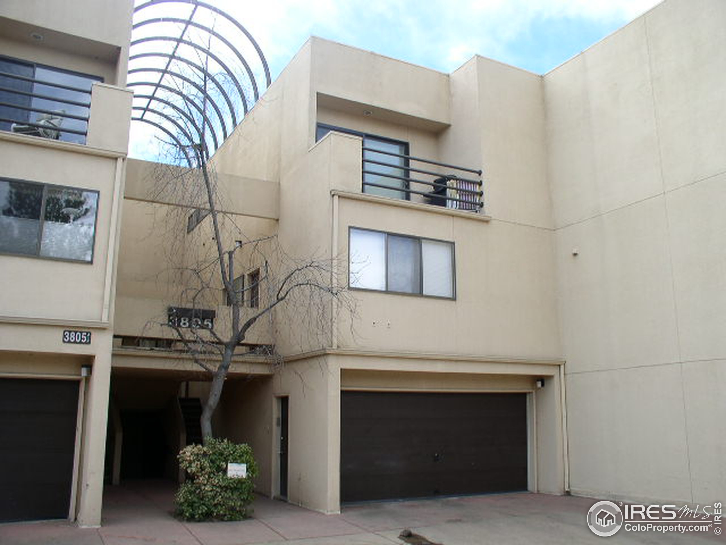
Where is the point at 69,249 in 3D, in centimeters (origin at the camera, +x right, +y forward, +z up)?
(-497, 1106, 38)

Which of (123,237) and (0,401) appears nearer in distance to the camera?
(0,401)

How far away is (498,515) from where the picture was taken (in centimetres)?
1184

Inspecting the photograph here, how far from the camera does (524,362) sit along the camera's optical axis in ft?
46.5

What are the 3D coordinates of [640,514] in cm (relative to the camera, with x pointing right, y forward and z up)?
(504, 1185, -439)

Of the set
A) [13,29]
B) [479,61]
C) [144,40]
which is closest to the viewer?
[13,29]

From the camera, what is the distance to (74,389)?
1142 cm

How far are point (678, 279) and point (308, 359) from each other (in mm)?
7262

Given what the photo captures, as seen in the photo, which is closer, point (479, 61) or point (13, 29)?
point (13, 29)

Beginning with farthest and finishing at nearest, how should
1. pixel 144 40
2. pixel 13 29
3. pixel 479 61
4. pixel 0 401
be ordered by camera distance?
pixel 144 40
pixel 479 61
pixel 13 29
pixel 0 401

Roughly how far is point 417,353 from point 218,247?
444 cm

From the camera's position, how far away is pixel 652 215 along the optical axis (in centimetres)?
1295

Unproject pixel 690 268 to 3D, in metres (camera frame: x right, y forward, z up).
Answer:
(6.06, 12.07, 0.07)

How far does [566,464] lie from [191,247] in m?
13.0

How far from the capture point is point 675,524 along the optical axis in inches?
429

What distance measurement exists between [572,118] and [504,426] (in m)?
7.25

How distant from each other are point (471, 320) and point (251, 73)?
1051 centimetres

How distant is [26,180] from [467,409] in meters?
9.79

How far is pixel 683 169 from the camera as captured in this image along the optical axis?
40.8 ft

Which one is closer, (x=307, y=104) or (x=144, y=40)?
(x=307, y=104)

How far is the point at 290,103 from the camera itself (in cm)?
1617

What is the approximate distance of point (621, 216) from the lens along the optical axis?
13.6 metres

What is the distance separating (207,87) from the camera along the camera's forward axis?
13.4 metres
